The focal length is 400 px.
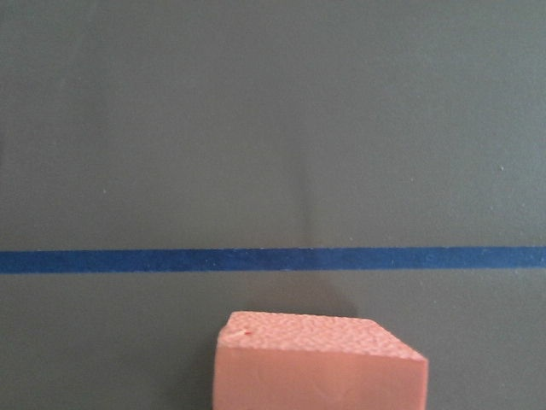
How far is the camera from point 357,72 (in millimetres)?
188

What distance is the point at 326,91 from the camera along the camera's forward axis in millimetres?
187

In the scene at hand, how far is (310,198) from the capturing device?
0.18 meters

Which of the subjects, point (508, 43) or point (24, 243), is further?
point (508, 43)

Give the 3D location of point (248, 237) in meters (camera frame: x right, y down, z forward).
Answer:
(-0.011, 0.013, 0.178)

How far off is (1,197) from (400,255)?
18.0cm

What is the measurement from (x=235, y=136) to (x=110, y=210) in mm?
65

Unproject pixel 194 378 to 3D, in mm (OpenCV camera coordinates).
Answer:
(-34, 74, 171)

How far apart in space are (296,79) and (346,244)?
0.08m

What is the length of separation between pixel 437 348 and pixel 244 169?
0.387 ft

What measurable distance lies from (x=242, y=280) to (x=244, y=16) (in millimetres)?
124

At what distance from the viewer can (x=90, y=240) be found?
17.5 cm

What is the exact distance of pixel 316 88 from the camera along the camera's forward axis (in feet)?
0.61

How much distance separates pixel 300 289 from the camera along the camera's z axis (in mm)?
177

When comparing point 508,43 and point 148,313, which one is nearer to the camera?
point 148,313

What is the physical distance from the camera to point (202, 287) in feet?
0.57

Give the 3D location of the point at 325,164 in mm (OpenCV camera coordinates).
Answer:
(24, -20, 183)

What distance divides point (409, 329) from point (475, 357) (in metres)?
0.03

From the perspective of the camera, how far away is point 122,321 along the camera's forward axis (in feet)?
0.56

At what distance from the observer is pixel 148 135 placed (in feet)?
0.59
